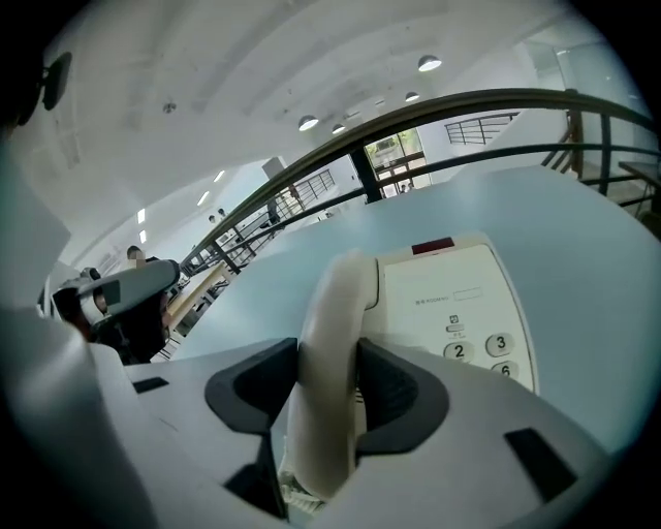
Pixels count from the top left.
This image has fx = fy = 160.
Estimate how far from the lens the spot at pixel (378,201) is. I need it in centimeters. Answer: 54.6 cm
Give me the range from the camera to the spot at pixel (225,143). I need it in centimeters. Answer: 295.1 cm
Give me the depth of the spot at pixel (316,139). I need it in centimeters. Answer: 572.2 cm
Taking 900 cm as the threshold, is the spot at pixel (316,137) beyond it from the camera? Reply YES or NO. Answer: NO
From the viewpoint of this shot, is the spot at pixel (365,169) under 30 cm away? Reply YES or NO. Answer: NO
